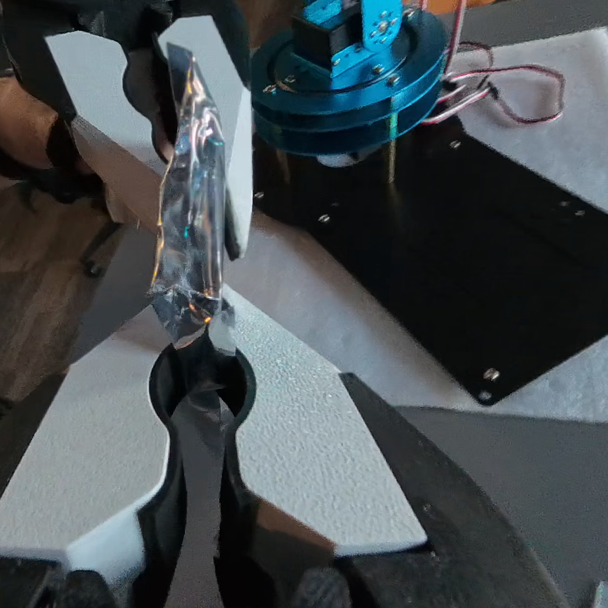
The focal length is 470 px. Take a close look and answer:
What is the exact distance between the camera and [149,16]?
18.0 cm

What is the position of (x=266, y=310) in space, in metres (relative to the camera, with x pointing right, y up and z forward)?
(-0.027, -0.004, 0.293)

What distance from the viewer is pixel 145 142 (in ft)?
0.479

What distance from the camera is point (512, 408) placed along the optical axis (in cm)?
24.4

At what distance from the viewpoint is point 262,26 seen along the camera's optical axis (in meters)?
2.772

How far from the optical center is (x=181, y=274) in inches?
3.77

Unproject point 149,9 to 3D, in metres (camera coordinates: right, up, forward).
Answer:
(-0.062, 0.114, 0.178)

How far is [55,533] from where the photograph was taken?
0.059 m

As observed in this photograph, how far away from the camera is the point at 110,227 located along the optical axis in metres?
1.828

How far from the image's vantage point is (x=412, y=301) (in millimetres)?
277

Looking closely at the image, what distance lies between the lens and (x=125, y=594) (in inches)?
7.47

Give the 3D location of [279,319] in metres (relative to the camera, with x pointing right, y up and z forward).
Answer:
(-0.019, -0.010, 0.288)
